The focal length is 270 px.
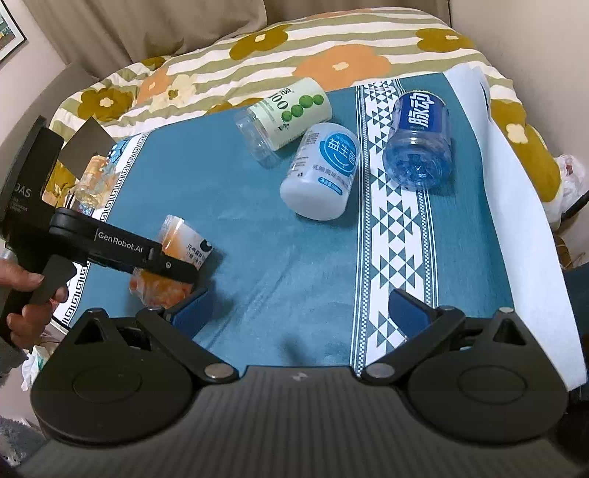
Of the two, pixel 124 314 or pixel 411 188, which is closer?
pixel 411 188

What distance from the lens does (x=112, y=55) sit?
1.125 metres

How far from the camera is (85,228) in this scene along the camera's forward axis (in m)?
0.136

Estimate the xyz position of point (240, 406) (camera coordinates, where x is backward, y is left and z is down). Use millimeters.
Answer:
(-46, 12, 36)

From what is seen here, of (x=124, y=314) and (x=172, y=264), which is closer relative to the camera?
(x=172, y=264)

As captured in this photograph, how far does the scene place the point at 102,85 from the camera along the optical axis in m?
1.048

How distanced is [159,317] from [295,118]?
26.1 cm

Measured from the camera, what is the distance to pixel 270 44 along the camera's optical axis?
87.6 centimetres

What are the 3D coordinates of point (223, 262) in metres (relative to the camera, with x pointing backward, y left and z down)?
(-0.273, 0.077, 0.035)

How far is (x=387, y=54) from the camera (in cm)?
68.0

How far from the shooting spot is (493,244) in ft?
0.655

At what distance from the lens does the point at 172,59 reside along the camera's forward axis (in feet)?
3.618

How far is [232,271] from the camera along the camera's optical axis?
0.265 metres

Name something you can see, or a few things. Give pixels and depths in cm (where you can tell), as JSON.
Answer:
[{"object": "teal cloth", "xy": [258, 221], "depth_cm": 28.6}, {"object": "striped floral bedspread", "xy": [331, 55], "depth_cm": 74.2}, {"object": "orange cup", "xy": [179, 241], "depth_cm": 23.7}, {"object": "small clear bottle", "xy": [96, 177]}]

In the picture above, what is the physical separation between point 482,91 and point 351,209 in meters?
0.217

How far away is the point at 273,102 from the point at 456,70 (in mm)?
281

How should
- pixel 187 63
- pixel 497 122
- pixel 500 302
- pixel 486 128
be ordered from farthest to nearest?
pixel 187 63 > pixel 497 122 > pixel 486 128 > pixel 500 302

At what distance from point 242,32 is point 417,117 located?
1.249 meters
